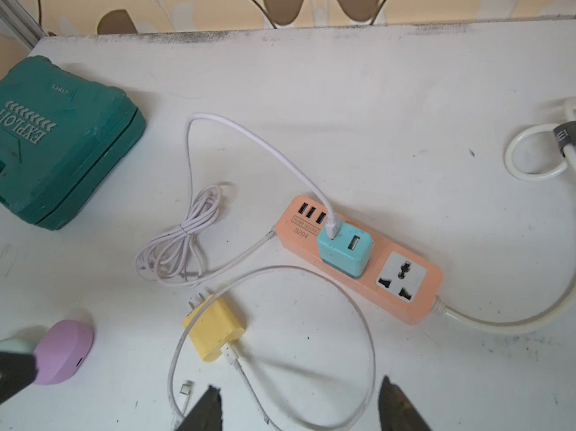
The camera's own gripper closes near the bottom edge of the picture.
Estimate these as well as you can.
The TCP must translate sideways to align with the yellow charger seen at (x=217, y=328), by 3.0 inches to the left.
The TCP must translate sideways to align with the teal adapter seen at (x=345, y=247), by 1.5 inches to the right.
The TCP must translate sideways to align with the pink power strip seen at (x=420, y=297), by 4.1 inches to the right.
Looking through the camera, the pink power strip seen at (x=420, y=297) is about 10.0 inches away.
